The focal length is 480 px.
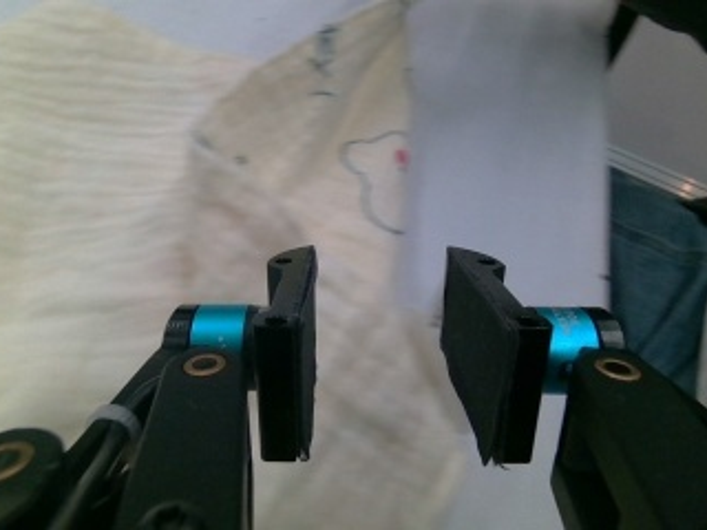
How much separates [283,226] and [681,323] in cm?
27.5

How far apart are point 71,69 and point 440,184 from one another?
17.9cm

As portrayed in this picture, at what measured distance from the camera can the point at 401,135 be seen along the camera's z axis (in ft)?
0.769

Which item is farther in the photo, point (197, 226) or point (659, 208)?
point (659, 208)

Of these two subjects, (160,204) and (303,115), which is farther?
(303,115)

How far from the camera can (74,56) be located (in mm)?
221

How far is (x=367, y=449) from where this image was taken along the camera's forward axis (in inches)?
6.11

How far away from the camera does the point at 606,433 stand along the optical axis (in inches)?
2.43

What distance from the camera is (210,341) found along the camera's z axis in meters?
0.079

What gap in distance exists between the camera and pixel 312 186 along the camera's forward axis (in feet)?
0.679

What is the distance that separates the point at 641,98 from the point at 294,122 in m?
1.130

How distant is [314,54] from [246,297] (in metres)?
0.150

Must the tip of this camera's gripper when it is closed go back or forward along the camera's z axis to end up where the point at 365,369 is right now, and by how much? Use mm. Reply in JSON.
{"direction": "forward", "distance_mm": 55}

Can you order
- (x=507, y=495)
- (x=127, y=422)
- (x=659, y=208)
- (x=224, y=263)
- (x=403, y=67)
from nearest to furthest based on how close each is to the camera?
(x=127, y=422) < (x=507, y=495) < (x=224, y=263) < (x=403, y=67) < (x=659, y=208)

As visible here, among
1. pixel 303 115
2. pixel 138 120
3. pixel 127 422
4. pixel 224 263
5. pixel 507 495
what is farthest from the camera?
pixel 303 115

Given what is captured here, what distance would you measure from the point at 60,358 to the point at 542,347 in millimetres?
146

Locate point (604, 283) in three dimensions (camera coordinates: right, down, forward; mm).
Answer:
(108, 8, 211)

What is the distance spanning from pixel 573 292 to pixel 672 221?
206mm

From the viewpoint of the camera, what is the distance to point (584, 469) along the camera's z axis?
73 millimetres

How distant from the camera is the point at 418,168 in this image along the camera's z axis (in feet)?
0.738

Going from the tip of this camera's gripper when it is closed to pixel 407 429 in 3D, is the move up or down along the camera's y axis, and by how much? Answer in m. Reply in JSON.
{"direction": "down", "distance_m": 0.048}

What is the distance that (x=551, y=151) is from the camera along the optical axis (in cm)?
25.0

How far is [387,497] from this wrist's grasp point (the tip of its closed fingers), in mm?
74

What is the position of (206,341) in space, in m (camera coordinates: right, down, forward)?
(-0.024, 0.013, 0.079)

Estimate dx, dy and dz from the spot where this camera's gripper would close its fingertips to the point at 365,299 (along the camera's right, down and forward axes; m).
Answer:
(0.000, 0.006, 0.070)

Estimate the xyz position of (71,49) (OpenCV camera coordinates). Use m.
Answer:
(-0.135, -0.104, 0.223)
